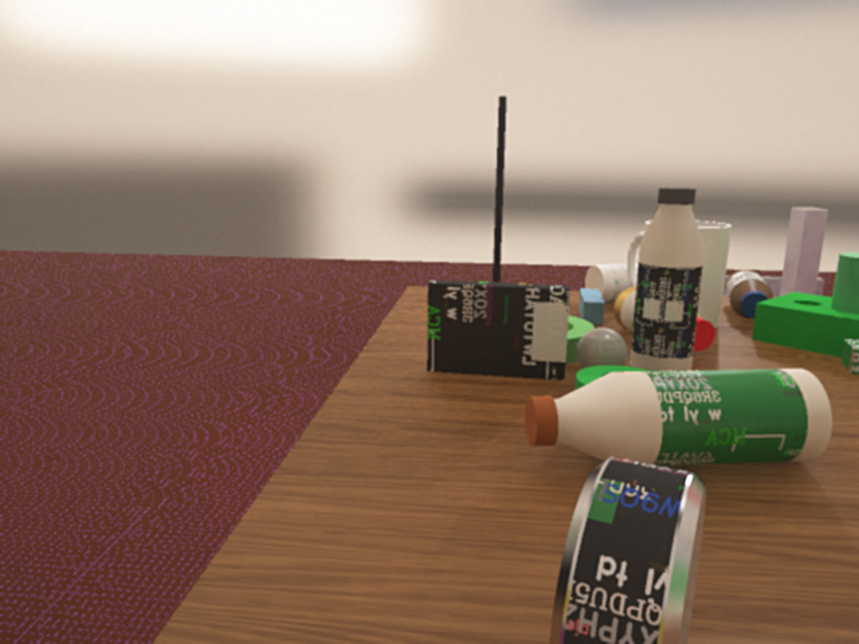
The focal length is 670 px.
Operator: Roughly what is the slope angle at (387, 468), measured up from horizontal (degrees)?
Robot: 0
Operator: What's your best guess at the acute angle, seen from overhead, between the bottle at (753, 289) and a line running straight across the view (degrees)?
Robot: 71
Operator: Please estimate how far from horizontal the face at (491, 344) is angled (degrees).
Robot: 90
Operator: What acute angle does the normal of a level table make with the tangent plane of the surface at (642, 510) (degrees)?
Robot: 66
